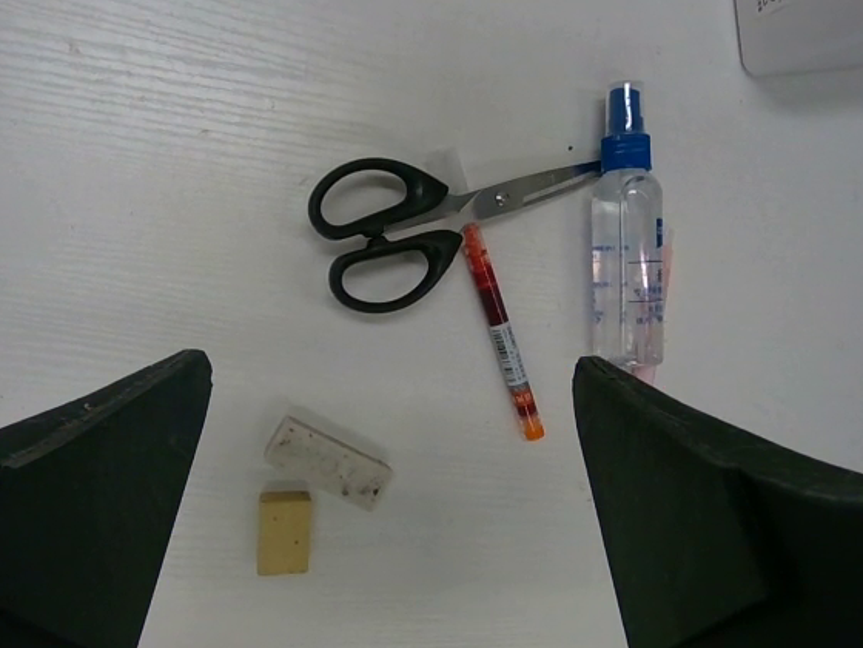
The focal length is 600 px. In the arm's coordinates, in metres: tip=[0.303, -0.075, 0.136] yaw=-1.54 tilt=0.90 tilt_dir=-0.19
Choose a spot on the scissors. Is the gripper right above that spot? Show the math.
Scissors: pixel (427, 201)
Going straight down, the gripper lands at: (325, 331)
Gap right in the picture ≈ 0.041 m
Gap up in the picture ≈ 0.056 m
Picture right, in the arm's axes = (cos(yaw), sin(yaw)) = (cos(-1.54), sin(-1.54)) = (0.031, -1.000)
Picture up, in the arm's axes = (-sin(yaw), cos(yaw)) = (1.000, 0.031)
Move = gap right × picture right + gap up × picture up = 0.041 × (0.031, -1.000) + 0.056 × (1.000, 0.031) = (0.057, -0.039) m
Goal = tip + move = (0.303, -0.075) + (0.057, -0.039) = (0.360, -0.114) m
Distance to move = √(0.057² + (-0.039)²) = 0.069 m
Lined up (within 0.02 m)? 0.069 ≥ 0.02, so no
